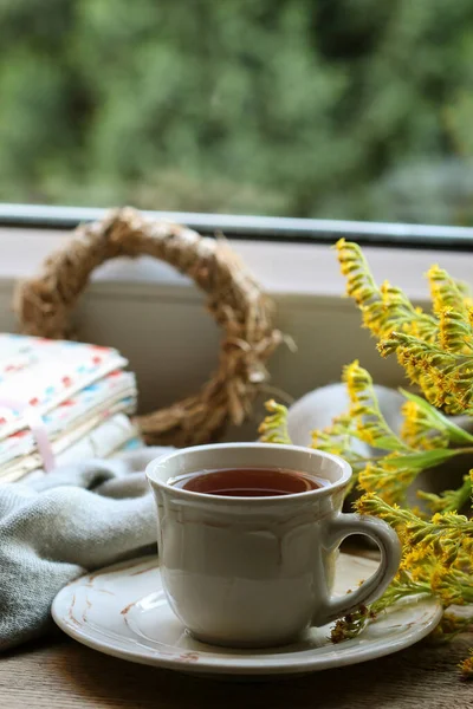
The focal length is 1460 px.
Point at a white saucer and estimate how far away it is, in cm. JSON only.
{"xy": [166, 643], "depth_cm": 61.7}
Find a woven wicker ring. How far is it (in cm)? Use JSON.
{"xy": [222, 305], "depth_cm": 88.0}
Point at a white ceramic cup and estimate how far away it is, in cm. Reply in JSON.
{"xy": [260, 547], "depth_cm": 60.1}
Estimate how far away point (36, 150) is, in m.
1.132
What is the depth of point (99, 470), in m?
0.743
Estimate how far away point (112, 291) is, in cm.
96.1
